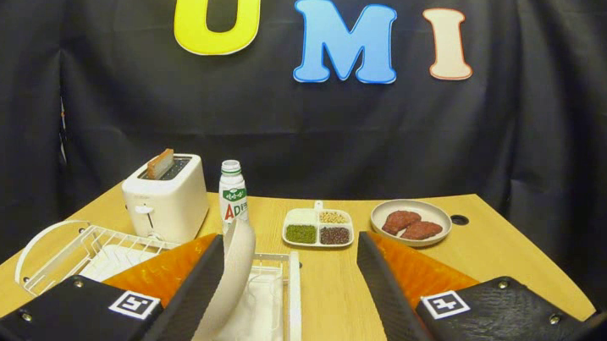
Operator: What is the distance between the camera and the small white bottle at [233, 193]?
Robot: 51.0 cm
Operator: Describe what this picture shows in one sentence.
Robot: A gripper with orange and black fingers faces a wooden table holding a white toaster, a bottle, a wire rack, a divided dish and a plate of brown food, with colorful letters on a dark curtain behind.
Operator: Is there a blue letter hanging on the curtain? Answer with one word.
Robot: Yes
Operator: Could you estimate how far the white toaster at [167, 199] is from the camera?
Robot: 44.9 cm
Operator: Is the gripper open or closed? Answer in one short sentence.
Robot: The gripper is open.
